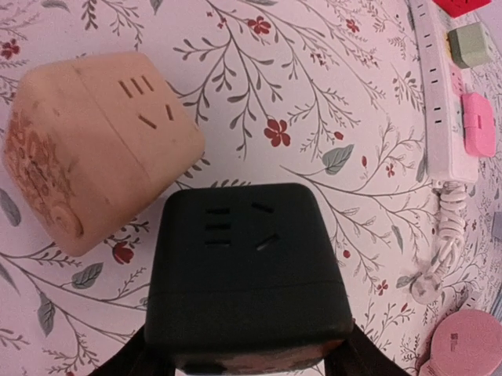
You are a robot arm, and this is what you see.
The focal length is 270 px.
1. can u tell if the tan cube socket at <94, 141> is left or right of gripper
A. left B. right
A
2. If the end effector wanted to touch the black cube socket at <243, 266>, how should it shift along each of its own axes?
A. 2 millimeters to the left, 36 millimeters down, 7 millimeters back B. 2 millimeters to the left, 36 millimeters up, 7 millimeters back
B
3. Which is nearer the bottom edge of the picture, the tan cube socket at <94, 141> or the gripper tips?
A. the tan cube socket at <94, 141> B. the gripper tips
B
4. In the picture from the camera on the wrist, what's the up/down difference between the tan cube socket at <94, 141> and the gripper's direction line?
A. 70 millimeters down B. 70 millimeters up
B
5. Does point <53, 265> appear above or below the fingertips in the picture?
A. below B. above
B
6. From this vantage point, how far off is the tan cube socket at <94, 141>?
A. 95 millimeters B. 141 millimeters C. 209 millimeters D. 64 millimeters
D
